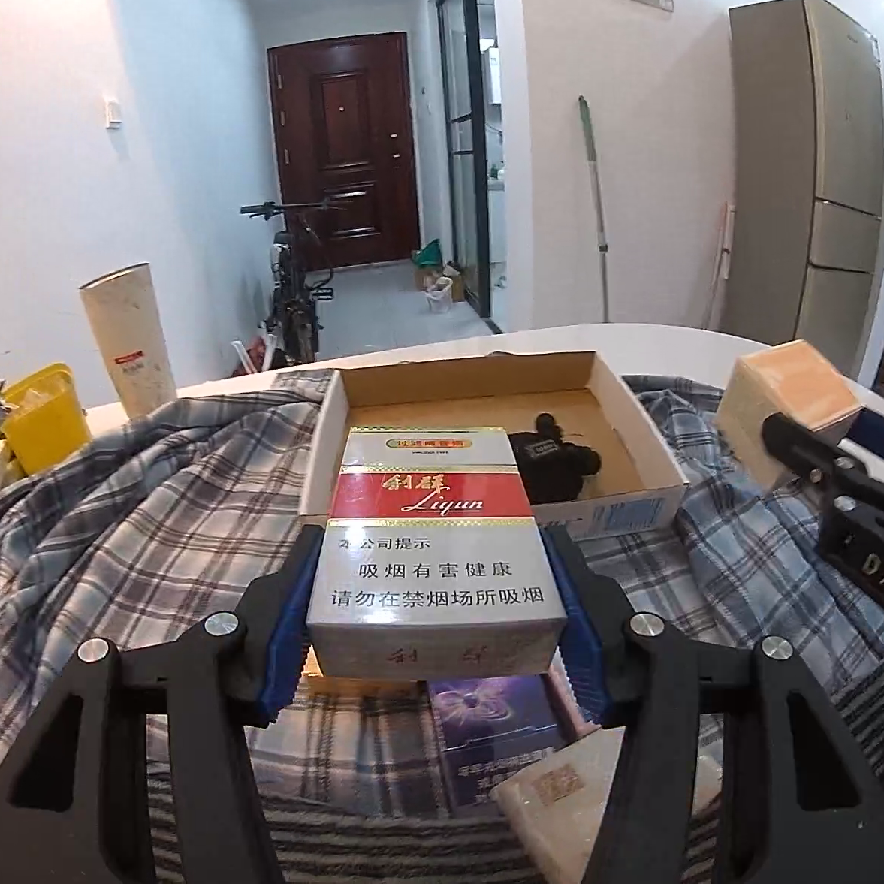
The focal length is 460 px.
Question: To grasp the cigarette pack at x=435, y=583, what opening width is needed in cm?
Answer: 5.3 cm

